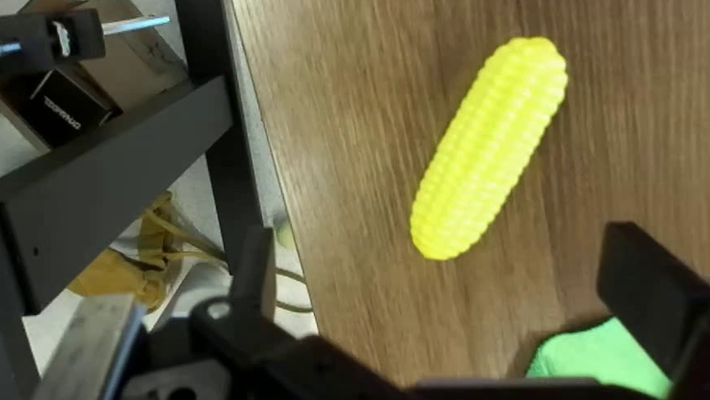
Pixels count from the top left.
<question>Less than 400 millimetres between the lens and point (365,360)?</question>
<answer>Yep.</answer>
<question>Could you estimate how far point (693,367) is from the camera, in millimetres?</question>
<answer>93 millimetres.</answer>
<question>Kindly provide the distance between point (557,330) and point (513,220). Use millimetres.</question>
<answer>57 millimetres.</answer>
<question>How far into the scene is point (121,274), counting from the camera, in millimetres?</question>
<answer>1023 millimetres.</answer>
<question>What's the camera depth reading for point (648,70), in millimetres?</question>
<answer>237 millimetres.</answer>
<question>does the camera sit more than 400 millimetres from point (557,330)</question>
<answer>Nope.</answer>
